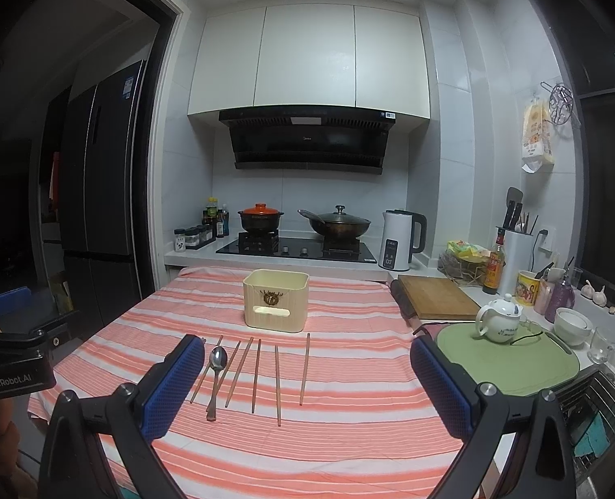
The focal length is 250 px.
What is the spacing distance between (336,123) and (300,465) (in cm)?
135.4

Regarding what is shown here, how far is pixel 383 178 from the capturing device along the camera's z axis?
1.468 m

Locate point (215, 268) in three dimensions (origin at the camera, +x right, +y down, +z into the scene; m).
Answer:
(-0.388, 0.080, 1.004)

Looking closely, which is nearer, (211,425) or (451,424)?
(451,424)

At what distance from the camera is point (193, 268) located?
1004 millimetres

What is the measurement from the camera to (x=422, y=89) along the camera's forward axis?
979 millimetres

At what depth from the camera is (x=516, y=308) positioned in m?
0.404

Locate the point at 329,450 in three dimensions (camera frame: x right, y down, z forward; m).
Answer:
(0.033, 0.299, 0.282)

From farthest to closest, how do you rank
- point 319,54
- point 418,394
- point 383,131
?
point 383,131 → point 319,54 → point 418,394

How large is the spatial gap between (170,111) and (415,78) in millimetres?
1228

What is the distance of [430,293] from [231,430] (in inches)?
25.98

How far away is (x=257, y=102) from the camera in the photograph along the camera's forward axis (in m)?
1.069

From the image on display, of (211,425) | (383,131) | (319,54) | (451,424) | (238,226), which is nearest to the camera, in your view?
(451,424)

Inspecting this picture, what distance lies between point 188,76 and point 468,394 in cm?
154.1

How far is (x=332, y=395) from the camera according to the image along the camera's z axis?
1.332 ft

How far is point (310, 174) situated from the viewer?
59.12 inches

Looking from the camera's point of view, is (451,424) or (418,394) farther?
(418,394)

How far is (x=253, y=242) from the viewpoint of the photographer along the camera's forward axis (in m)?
1.267

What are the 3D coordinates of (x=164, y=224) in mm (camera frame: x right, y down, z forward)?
(-683, -127, 1051)

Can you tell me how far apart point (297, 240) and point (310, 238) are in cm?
11.7

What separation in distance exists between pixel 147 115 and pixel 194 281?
803 millimetres

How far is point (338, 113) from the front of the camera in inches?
41.93

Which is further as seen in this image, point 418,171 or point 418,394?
point 418,171
